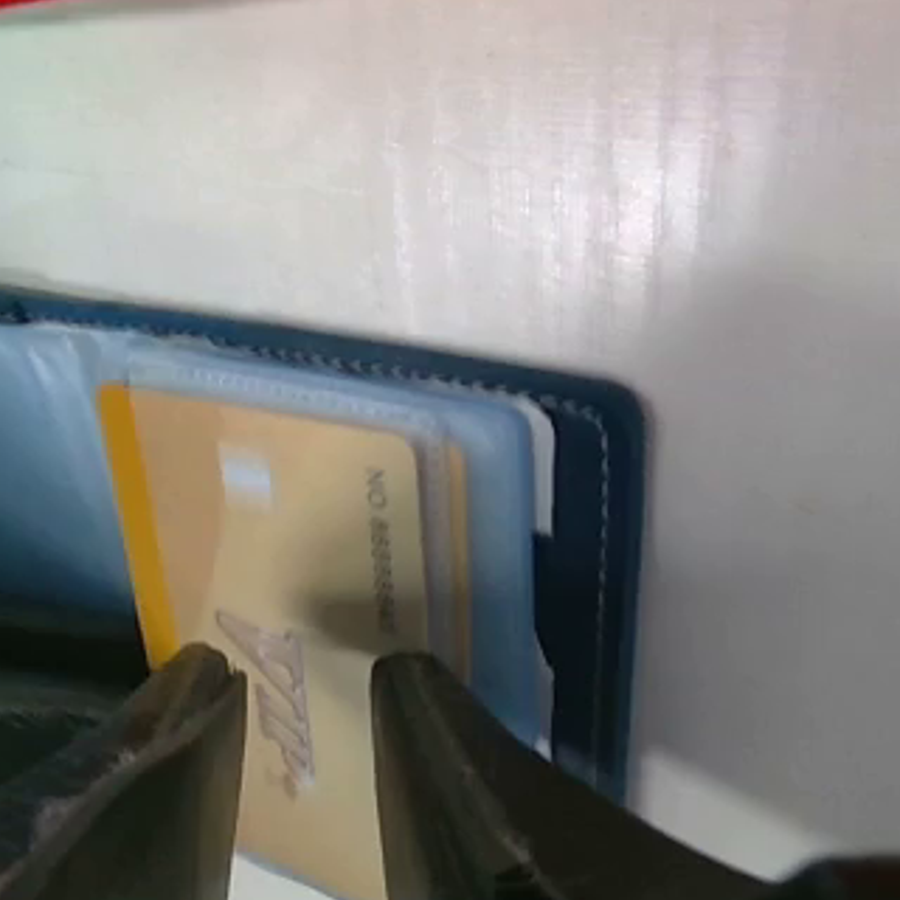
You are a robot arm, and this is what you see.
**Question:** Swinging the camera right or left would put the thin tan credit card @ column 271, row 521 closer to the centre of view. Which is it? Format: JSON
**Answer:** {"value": "left"}

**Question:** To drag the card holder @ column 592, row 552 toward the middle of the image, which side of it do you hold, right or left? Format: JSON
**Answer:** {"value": "left"}

